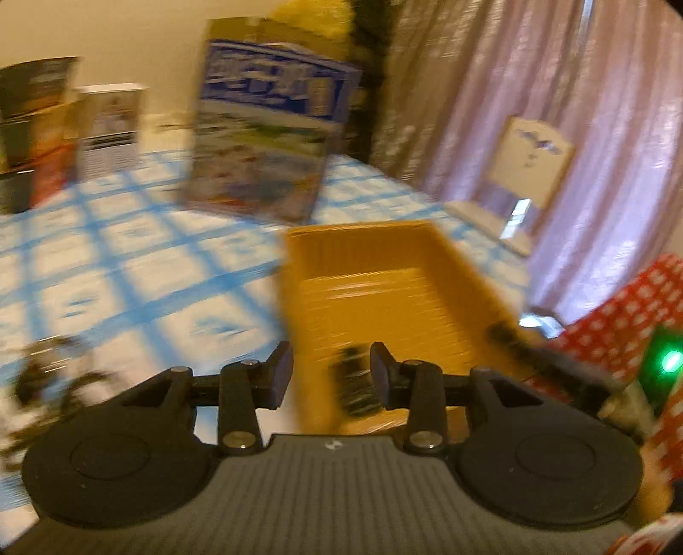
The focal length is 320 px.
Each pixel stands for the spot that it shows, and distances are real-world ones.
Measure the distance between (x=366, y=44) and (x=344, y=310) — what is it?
68.40 inches

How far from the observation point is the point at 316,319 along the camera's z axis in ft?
1.145

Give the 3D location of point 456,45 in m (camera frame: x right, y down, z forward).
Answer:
(0.685, -1.251, 1.342)

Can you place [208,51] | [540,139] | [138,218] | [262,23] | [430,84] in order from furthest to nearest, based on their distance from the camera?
[430,84] > [540,139] > [262,23] > [138,218] > [208,51]

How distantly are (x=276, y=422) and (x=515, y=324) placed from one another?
23.7cm

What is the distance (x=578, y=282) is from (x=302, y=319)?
168.3cm

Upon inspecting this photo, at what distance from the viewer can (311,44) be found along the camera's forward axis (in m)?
0.785

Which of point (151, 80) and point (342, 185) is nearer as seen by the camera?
point (342, 185)

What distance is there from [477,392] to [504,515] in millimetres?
44

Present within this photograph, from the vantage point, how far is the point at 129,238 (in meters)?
0.375

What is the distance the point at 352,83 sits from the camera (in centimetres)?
40.4

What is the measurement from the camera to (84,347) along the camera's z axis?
0.731ft

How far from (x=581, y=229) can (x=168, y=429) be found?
5.784 feet

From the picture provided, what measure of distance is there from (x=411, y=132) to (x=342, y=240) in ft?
5.212

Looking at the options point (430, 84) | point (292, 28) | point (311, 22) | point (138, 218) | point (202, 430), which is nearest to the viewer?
point (202, 430)

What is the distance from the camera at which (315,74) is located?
1.284ft

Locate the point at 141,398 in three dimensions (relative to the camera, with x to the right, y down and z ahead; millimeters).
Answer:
(-54, 36, 73)

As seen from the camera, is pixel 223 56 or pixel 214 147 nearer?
pixel 223 56

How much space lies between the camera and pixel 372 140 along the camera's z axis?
188.6 centimetres

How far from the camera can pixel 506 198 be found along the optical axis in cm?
145.2

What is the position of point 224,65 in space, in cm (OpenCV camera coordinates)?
(-15.4, -29.1, 36.5)

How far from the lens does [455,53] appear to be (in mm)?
1370
